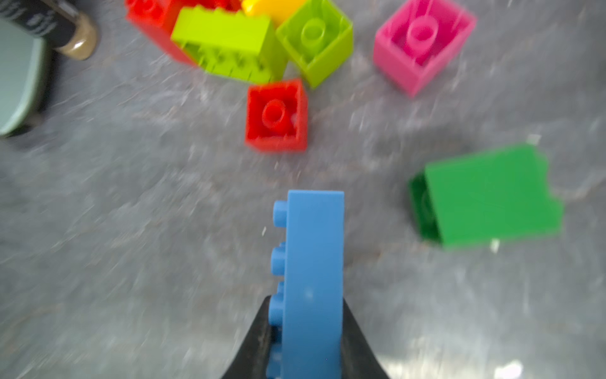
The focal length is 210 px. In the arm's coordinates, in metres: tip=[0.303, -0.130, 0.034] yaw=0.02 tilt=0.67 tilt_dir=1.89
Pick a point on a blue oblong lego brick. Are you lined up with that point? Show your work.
Blue oblong lego brick: at (312, 262)
Where the gripper would land if it went straight down: (313, 290)
Offset right in the picture ~ 0.010 m
Offset up in the picture ~ 0.024 m
Picture right, in the arm's axes = (cos(yaw), sin(yaw)) = (cos(0.02), sin(0.02)) = (1.000, 0.020)
Picture up, in the arm's axes = (-sin(yaw), cos(yaw)) = (-0.020, 1.000)
Move = offset right * picture right + offset up * picture up = 0.010 * (1.000, 0.020) + 0.024 * (-0.020, 1.000) = (0.010, 0.024) m
New position = tip + move = (0.303, -0.130) + (0.010, 0.024) = (0.313, -0.106) m
Length of the move = sqrt(0.010**2 + 0.024**2) = 0.026 m
Lined up (within 0.02 m)? 0.026 >= 0.02, so no
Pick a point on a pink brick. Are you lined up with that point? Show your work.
Pink brick: at (423, 42)
Where the gripper would land if it went straight down: (313, 290)
Offset right in the picture ~ 0.063 m
Offset up in the picture ~ 0.122 m
Picture right, in the arm's axes = (cos(yaw), sin(yaw)) = (cos(0.02), sin(0.02)) = (1.000, 0.020)
Picture up, in the arm's axes = (-sin(yaw), cos(yaw)) = (-0.020, 1.000)
Move = offset right * picture right + offset up * picture up = 0.063 * (1.000, 0.020) + 0.122 * (-0.020, 1.000) = (0.061, 0.123) m
New position = tip + move = (0.303, -0.130) + (0.061, 0.123) = (0.364, -0.007) m
Length of the move = sqrt(0.061**2 + 0.123**2) = 0.137 m
Lined up (within 0.02 m)? 0.137 >= 0.02, so no
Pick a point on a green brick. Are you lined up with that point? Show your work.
Green brick: at (488, 196)
Where the gripper would land if it went straight down: (313, 290)
Offset right in the picture ~ 0.077 m
Offset up in the picture ~ 0.044 m
Picture right, in the arm's axes = (cos(yaw), sin(yaw)) = (cos(0.02), sin(0.02)) = (1.000, 0.020)
Picture up, in the arm's axes = (-sin(yaw), cos(yaw)) = (-0.020, 1.000)
Move = offset right * picture right + offset up * picture up = 0.077 * (1.000, 0.020) + 0.044 * (-0.020, 1.000) = (0.076, 0.046) m
New position = tip + move = (0.303, -0.130) + (0.076, 0.046) = (0.379, -0.084) m
Length of the move = sqrt(0.076**2 + 0.046**2) = 0.089 m
Lined up (within 0.02 m)? 0.089 >= 0.02, so no
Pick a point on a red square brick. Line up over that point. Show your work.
Red square brick: at (276, 115)
Where the gripper would land if it went straight down: (313, 290)
Offset right in the picture ~ -0.016 m
Offset up in the picture ~ 0.093 m
Picture right, in the arm's axes = (cos(yaw), sin(yaw)) = (cos(0.02), sin(0.02)) = (1.000, 0.020)
Picture up, in the arm's axes = (-sin(yaw), cos(yaw)) = (-0.020, 1.000)
Move = offset right * picture right + offset up * picture up = -0.016 * (1.000, 0.020) + 0.093 * (-0.020, 1.000) = (-0.018, 0.093) m
New position = tip + move = (0.303, -0.130) + (-0.018, 0.093) = (0.285, -0.037) m
Length of the move = sqrt((-0.018)**2 + 0.093**2) = 0.095 m
Lined up before moving (within 0.02 m)? 0.095 >= 0.02, so no
